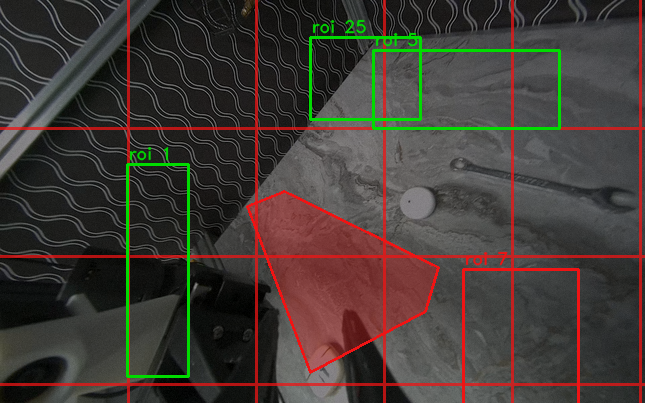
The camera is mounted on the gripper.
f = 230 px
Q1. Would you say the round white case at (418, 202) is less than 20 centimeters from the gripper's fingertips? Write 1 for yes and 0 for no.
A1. 0

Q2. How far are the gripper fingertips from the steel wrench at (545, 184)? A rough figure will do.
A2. Approx. 35 centimeters

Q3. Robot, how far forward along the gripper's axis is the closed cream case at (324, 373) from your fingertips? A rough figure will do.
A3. Approx. 11 centimeters

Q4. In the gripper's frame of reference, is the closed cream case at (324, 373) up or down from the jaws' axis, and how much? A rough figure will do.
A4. 25 centimeters down

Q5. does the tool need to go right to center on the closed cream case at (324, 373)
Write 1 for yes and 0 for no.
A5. 1

